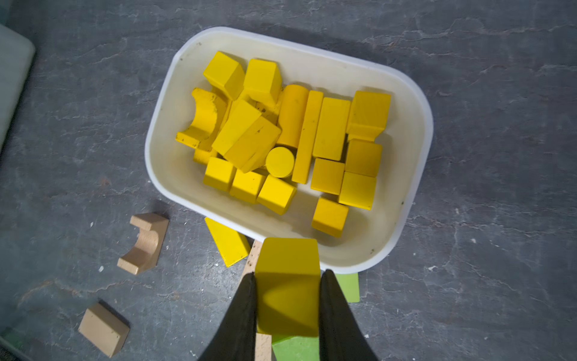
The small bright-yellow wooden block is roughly 2.6 cm across.
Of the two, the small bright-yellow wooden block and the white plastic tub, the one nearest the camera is the small bright-yellow wooden block.
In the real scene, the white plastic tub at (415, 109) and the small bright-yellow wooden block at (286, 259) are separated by 15.5 cm, point to point.
